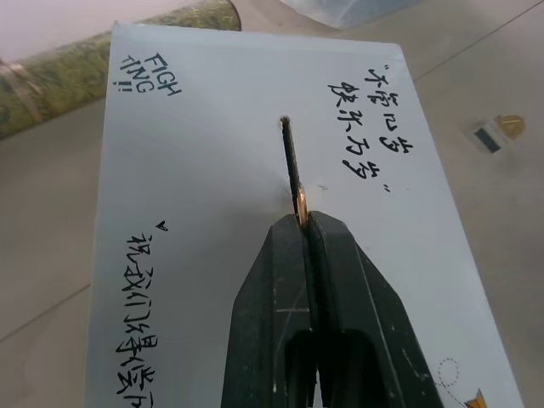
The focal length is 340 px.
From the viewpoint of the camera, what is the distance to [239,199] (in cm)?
11.1

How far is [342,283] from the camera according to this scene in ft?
0.21

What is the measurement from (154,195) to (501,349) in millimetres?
124

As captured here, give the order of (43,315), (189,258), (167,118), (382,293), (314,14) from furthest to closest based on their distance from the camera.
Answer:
(314,14)
(43,315)
(167,118)
(189,258)
(382,293)

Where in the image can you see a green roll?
[101, 65]

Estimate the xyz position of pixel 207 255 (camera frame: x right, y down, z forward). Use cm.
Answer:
(-2.0, 1.6, 10.2)

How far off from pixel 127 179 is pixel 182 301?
0.04 meters

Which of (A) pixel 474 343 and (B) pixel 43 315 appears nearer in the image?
(A) pixel 474 343

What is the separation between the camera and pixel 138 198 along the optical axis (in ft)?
0.35

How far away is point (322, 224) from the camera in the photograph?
0.288ft

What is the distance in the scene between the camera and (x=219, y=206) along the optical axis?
109 mm

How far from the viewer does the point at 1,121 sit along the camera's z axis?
23.0 cm

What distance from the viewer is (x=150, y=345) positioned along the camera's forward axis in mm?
90

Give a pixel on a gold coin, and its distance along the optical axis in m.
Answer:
[302,201], 0.109 m

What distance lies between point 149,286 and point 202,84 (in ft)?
0.26

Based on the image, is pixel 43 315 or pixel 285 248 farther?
pixel 43 315

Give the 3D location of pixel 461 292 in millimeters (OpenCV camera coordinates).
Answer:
(66, 31, 115)

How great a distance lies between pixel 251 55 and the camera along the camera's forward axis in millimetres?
139

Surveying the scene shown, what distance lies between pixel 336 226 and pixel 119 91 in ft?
0.31
